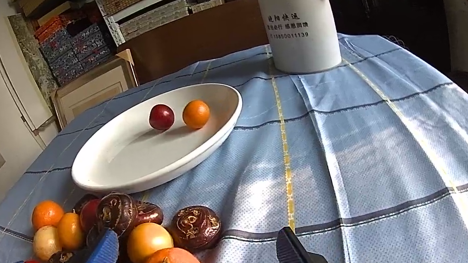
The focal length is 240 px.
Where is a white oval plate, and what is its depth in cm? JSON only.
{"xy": [127, 156], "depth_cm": 34.8}
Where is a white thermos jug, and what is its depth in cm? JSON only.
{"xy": [298, 18], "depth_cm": 32.5}
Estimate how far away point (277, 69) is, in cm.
44.0
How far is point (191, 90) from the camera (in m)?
0.411
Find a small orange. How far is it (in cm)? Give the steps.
Position in the image: (195, 115)
Opposite edges: (187, 125), (205, 102)
Size in the image = √((205 − 187)² + (125 − 102)²) = 29 px
Real size ≈ 4.1 cm
Distance = focal length × real size / size in the image = 240 × 4.1 / 29 = 33.9 cm
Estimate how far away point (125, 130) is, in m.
0.413
